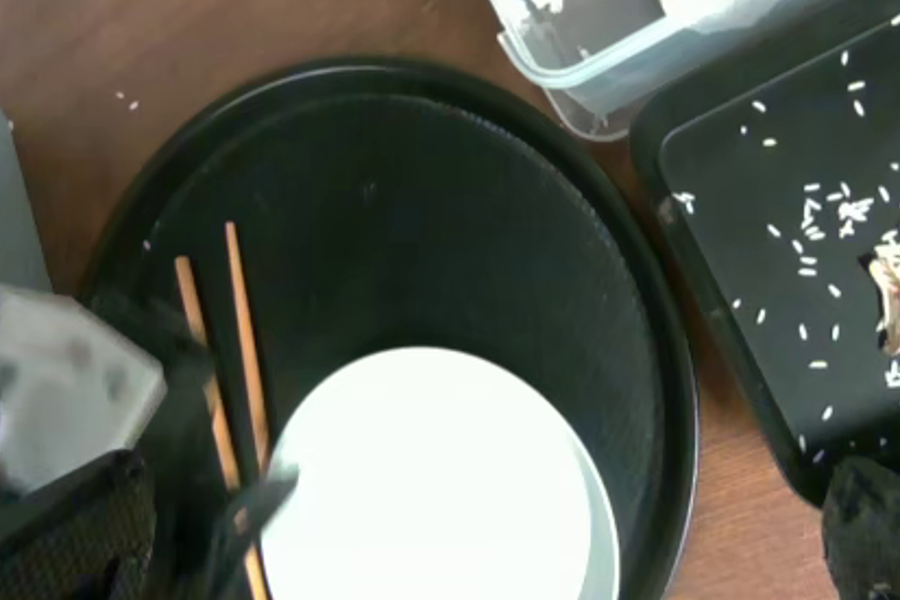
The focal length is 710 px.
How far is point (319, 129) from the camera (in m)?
0.40
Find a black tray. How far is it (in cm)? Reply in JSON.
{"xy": [439, 232], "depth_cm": 36.9}
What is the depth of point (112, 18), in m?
0.46
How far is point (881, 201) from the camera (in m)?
0.30
